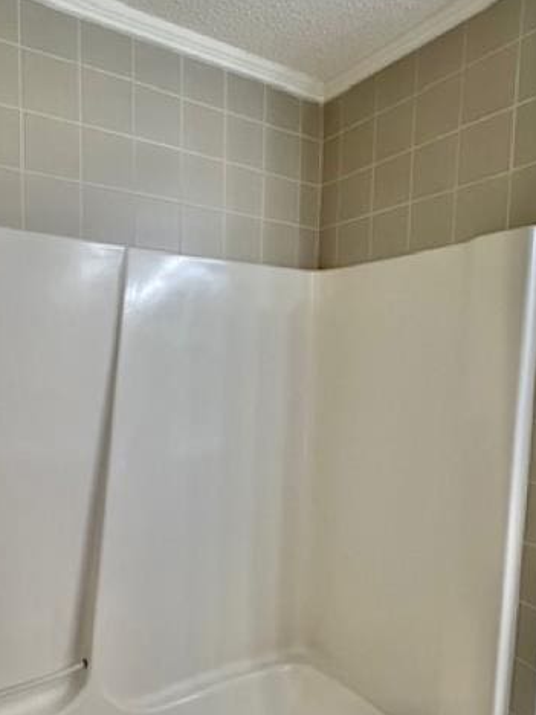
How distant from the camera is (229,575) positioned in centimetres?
155

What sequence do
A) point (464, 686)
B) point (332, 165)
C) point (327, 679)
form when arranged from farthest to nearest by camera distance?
point (332, 165)
point (327, 679)
point (464, 686)

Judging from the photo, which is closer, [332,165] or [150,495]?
[150,495]

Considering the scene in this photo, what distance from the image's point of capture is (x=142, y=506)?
1.39 m

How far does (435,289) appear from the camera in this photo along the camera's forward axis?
1.40 m

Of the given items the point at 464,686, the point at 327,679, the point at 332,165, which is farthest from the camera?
the point at 332,165

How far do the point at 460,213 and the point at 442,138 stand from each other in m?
0.22

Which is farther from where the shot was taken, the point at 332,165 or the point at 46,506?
the point at 332,165

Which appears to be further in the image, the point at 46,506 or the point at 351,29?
the point at 351,29

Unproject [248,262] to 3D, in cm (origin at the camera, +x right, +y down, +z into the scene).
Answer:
(-7, -30, 174)

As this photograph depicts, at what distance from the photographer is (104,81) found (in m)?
1.47

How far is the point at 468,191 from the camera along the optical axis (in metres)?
1.43

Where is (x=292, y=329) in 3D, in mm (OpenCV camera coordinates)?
(71, -78, 1712)

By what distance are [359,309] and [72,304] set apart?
0.82 m

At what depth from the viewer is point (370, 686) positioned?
4.76 feet

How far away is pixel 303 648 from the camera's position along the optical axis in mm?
1678

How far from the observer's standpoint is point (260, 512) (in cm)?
163

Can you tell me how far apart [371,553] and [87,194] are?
1.28 metres

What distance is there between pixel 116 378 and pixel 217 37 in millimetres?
1021

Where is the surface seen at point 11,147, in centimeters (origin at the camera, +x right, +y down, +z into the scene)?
(-64, -51, 132)

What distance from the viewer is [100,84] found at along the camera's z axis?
1461mm

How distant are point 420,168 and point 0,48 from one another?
1122mm

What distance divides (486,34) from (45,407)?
142 centimetres
